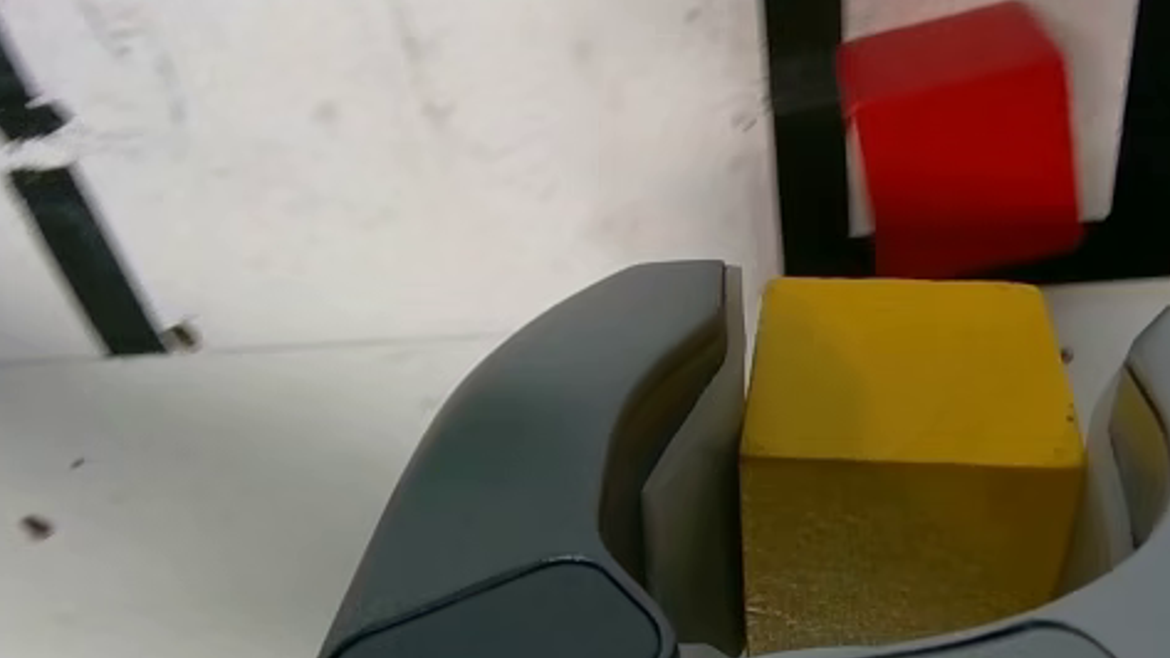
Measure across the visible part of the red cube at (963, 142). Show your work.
Physical size ≈ 4.0 cm
Endpoints: (862, 163), (1068, 121)
Size in pixels = sqrt((1068 - 862)^2 + (163 - 121)^2) = 210 px
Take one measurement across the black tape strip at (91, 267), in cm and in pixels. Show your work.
Physical size ≈ 5.4 cm
Endpoints: (35, 169), (141, 353)
Size in pixels = sqrt((141 - 35)^2 + (353 - 169)^2) = 212 px
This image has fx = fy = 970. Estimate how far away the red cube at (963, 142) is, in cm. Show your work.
Depth = focal length * physical size / size in pixels = 970 * 4.0 / 210 = 18.5 cm
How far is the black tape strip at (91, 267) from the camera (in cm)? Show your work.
Depth = focal length * physical size / size in pixels = 970 * 5.4 / 212 = 24.7 cm
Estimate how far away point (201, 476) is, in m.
0.292
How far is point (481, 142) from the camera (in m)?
0.228
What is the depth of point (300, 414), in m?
0.277
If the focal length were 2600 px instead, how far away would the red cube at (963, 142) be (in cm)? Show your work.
Depth = focal length * physical size / size in pixels = 2600 * 4.0 / 210 = 49.5 cm
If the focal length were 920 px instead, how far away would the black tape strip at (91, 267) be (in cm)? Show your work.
Depth = focal length * physical size / size in pixels = 920 * 5.4 / 212 = 23.4 cm
